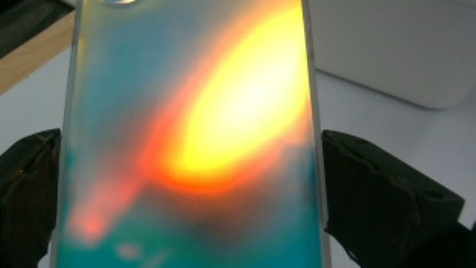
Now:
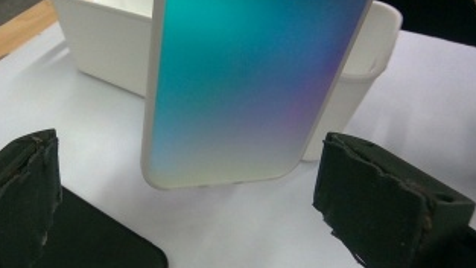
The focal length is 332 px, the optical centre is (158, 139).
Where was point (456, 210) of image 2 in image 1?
on the gripper
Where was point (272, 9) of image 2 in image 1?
moved
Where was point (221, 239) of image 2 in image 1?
hidden
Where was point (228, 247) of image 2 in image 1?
hidden
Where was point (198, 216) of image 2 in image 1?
hidden
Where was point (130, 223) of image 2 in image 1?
hidden
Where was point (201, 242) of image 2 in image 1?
hidden
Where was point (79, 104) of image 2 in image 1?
hidden
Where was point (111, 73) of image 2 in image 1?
hidden
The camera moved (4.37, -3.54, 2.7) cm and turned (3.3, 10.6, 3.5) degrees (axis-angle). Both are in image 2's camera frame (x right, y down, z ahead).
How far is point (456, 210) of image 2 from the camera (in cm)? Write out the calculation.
In image 1: it moves with the camera, so can't triangulate
Estimated depth ≈ 6.2 cm
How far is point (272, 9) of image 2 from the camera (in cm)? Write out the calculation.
In image 1: it moved, so can't triangulate
Estimated depth ≈ 10.8 cm
